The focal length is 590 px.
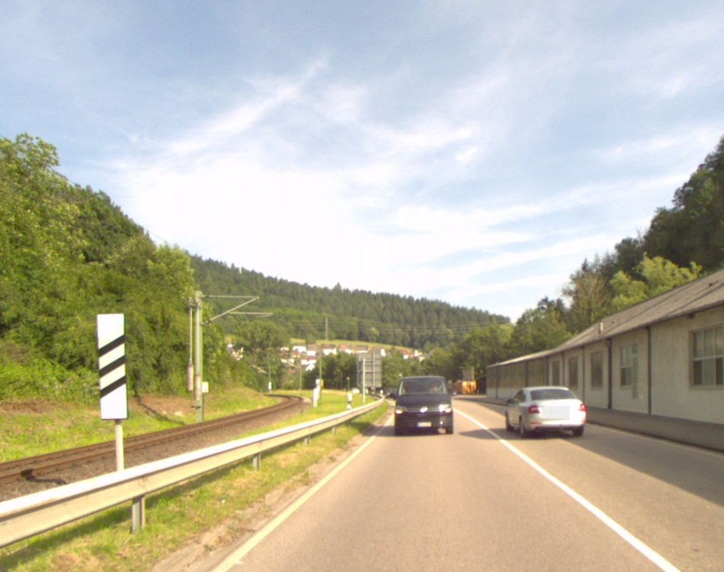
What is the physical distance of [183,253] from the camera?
55.5 metres

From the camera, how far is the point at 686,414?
19311 mm

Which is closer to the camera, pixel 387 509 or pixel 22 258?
pixel 387 509

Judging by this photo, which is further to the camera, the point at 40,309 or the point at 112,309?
the point at 40,309

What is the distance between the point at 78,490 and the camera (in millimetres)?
10587

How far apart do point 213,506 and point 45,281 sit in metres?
43.0

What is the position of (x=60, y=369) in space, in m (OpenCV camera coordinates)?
(-17.53, 5.31, 36.88)

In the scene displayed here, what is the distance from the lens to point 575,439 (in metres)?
15.0

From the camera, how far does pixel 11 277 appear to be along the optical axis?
38.9m

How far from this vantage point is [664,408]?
2134 centimetres

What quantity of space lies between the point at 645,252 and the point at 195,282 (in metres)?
52.0

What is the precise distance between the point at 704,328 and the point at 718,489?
1301 cm

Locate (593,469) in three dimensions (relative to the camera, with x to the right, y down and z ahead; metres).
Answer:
(4.28, 3.35, 9.91)

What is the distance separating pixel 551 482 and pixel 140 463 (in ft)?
31.6

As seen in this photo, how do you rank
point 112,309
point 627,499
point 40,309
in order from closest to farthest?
point 627,499
point 112,309
point 40,309

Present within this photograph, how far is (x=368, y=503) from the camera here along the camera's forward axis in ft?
26.8

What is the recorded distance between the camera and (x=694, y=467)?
944 cm

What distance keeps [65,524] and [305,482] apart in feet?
17.7

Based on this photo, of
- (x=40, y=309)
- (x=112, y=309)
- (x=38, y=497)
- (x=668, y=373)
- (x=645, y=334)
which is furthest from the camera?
(x=40, y=309)

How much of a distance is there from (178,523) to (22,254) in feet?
138

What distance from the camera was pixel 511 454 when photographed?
12645 millimetres

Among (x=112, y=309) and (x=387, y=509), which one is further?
(x=112, y=309)

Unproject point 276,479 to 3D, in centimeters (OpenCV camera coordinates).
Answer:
(-139, 334, 983)
